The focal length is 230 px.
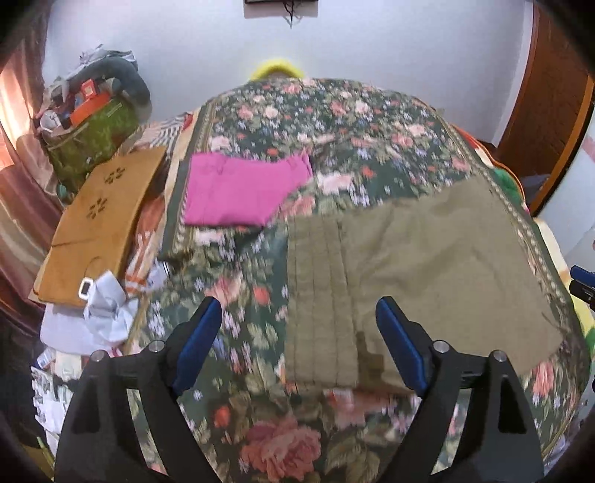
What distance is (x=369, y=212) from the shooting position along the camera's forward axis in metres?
0.245

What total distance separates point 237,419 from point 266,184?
38.8 cm

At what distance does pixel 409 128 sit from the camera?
51.0 centimetres

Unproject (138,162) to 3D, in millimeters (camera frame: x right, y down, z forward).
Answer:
(-483, -233, 538)

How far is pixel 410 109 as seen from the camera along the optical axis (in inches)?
21.04

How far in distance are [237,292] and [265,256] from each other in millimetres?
52

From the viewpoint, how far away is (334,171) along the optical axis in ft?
1.124

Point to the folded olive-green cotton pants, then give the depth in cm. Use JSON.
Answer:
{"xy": [428, 259], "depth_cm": 19.5}

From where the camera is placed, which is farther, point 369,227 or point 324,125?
point 324,125

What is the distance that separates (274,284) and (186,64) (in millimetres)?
1506

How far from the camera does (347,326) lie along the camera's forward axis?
165 mm

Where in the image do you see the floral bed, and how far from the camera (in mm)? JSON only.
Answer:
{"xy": [335, 122], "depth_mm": 568}

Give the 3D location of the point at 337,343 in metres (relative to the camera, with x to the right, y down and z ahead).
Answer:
(0.028, 0.076, 0.153)

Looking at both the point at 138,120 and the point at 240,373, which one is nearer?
the point at 240,373

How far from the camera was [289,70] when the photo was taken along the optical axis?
1.119 metres

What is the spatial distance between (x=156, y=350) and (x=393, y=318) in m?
0.098

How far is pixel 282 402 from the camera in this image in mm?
146

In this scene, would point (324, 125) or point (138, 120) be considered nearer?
point (324, 125)

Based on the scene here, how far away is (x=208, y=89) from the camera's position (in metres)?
1.153
